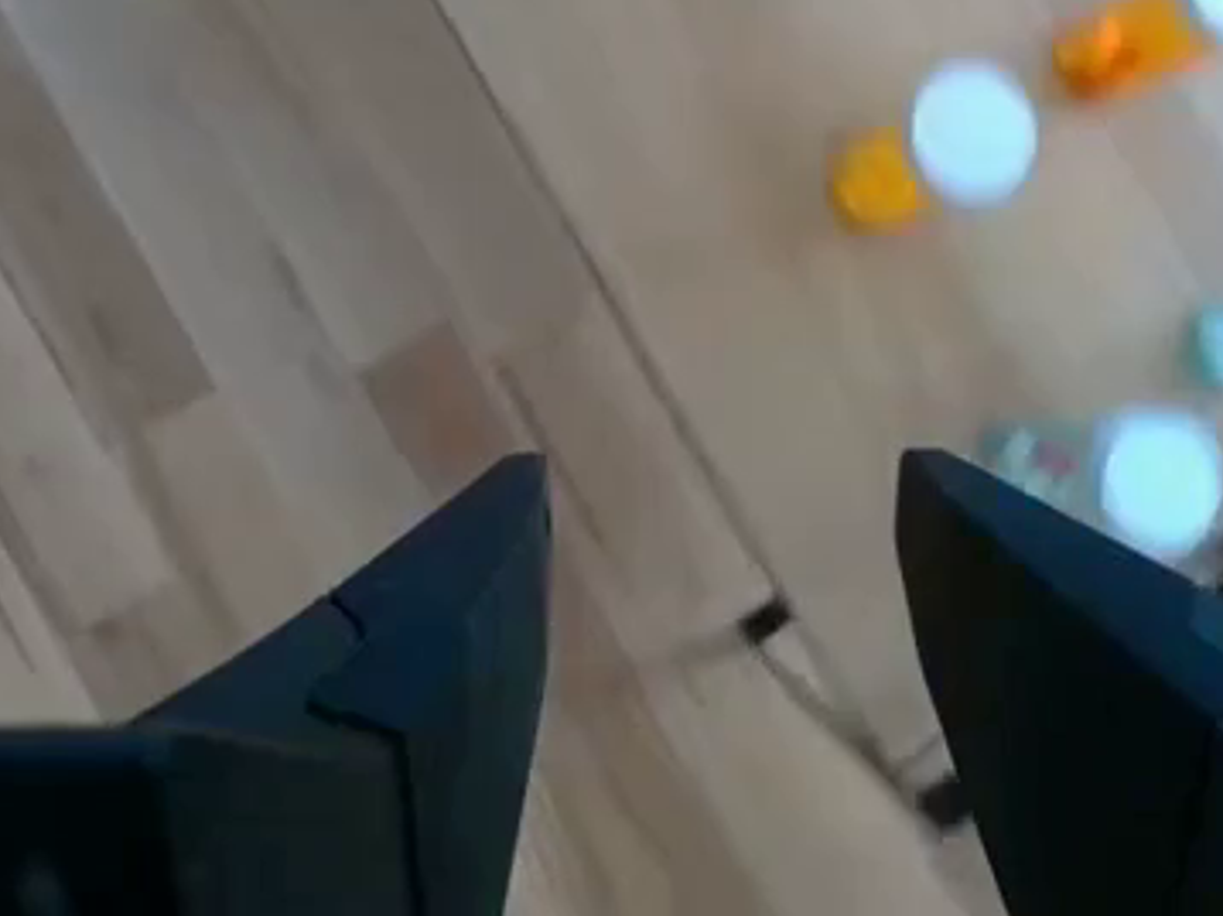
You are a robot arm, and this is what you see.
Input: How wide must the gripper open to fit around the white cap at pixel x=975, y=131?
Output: 1.0 inches
